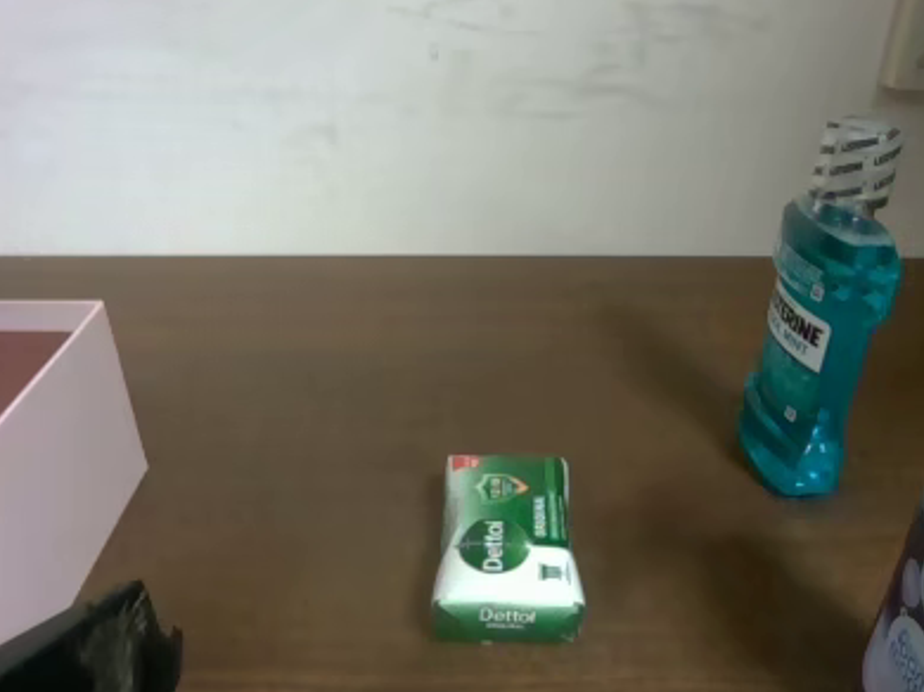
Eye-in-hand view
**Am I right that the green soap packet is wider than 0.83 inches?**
yes

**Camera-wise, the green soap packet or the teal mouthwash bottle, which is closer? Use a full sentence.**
Between the teal mouthwash bottle and the green soap packet, the nearer to the camera turns out to be the green soap packet.

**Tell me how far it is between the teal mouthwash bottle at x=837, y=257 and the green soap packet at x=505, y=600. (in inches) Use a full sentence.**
Measured in 3D, the distance from the teal mouthwash bottle at x=837, y=257 to the green soap packet at x=505, y=600 is 7.8 inches.

